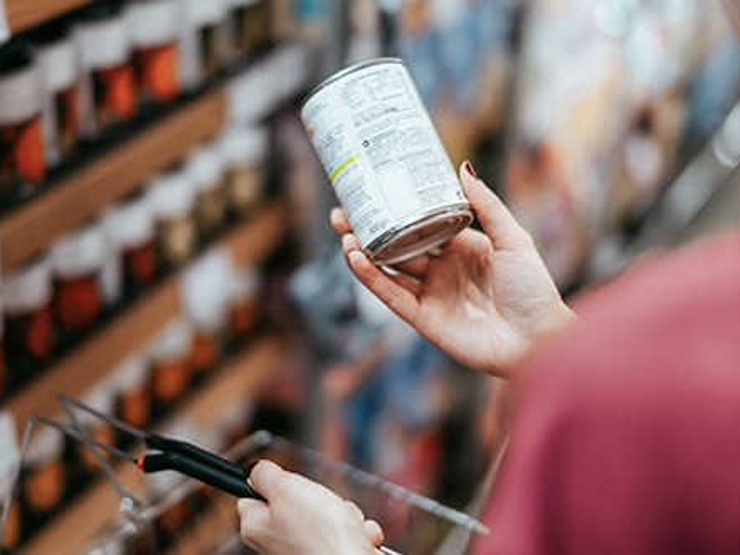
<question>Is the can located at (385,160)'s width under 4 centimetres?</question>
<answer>No.</answer>
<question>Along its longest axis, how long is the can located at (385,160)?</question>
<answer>Roughly 11.1 centimetres.</answer>
